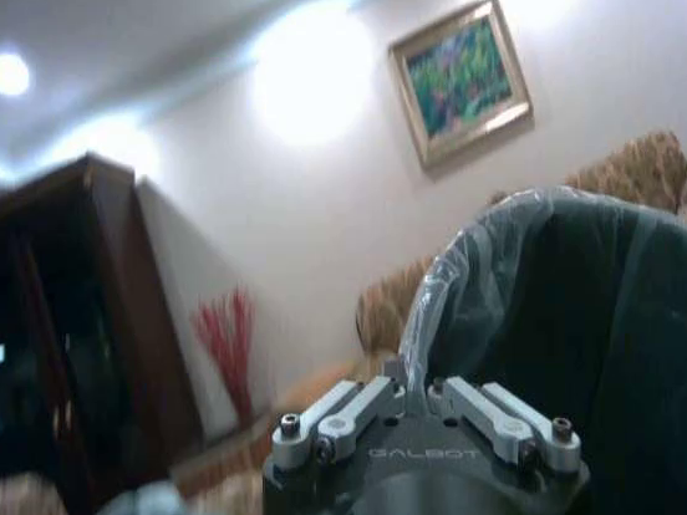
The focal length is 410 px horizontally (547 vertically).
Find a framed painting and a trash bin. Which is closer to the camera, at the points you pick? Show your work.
Framed painting: at (458, 75), depth: about 269.9 cm
Trash bin: at (632, 327), depth: about 28.5 cm
Compare the depths: 28.5 < 269.9
Answer: trash bin
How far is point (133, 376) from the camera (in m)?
2.220
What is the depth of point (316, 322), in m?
2.621
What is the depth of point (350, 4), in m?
2.744
